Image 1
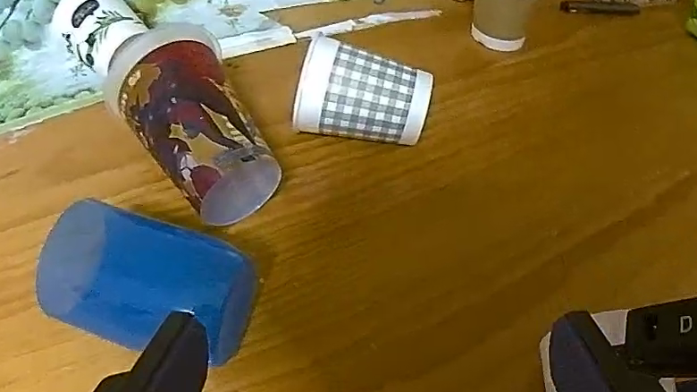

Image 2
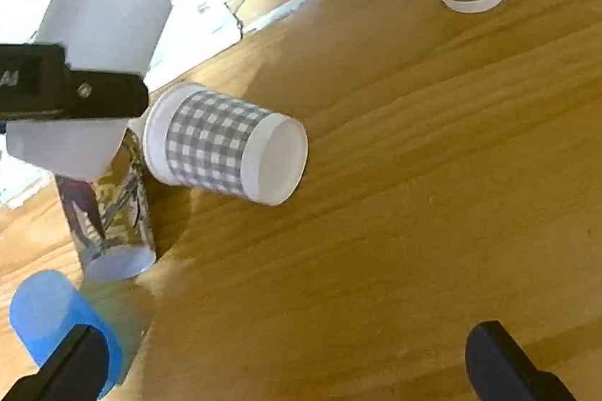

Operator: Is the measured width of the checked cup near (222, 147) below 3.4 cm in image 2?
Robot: no
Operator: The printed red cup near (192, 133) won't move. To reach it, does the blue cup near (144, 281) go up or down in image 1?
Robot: up
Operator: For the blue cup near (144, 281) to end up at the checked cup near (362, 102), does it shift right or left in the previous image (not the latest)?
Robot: right
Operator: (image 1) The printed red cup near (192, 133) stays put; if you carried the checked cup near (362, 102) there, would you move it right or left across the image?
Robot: left
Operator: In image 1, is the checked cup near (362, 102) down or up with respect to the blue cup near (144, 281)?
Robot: up
